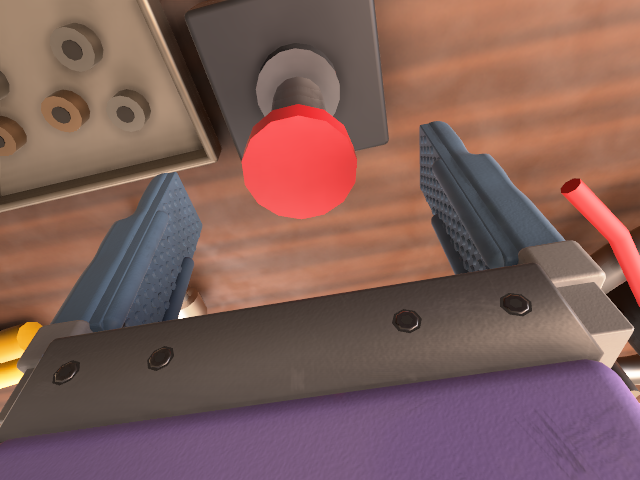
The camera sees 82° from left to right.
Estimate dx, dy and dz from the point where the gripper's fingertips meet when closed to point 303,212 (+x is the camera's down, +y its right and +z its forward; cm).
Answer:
(1.3, 0.0, 1.5)

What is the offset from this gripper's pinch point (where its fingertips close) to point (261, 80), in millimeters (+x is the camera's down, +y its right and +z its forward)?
(-71, -28, 71)

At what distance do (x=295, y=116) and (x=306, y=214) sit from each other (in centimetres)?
4.5

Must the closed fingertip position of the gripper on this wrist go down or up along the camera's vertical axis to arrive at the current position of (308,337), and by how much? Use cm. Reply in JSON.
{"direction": "down", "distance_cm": 4.2}

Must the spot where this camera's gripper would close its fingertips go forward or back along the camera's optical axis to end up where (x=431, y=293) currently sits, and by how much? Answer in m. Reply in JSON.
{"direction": "back", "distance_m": 0.086}

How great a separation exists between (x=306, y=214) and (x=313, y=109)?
45 millimetres

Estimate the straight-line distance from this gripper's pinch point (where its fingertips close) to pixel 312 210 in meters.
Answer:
0.02

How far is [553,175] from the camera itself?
1.107ft

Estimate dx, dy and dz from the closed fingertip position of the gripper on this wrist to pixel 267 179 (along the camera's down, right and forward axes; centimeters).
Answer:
(0.0, -1.5, 0.4)

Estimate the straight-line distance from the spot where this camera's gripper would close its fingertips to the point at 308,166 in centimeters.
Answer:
0.6

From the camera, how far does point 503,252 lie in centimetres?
8.3

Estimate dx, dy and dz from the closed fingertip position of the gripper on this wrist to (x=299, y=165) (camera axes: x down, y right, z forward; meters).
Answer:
(-0.006, -0.001, 0.000)

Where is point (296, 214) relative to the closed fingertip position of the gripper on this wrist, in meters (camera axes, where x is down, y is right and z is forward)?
(0.013, -0.003, 0.016)

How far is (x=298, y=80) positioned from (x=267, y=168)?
0.08 metres

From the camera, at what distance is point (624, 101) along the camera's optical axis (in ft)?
0.97

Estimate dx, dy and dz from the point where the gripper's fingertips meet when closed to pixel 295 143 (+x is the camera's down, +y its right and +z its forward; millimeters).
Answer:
(-13, -2, -6)

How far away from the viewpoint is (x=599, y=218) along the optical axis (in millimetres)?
294

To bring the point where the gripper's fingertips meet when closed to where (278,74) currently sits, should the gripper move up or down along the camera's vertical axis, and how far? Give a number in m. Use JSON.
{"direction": "up", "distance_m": 0.074}

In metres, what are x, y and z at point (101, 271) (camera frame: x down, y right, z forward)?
(0.009, -0.061, 0.103)

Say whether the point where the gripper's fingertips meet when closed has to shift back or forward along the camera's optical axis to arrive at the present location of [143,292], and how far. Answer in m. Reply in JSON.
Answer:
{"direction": "back", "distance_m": 0.042}
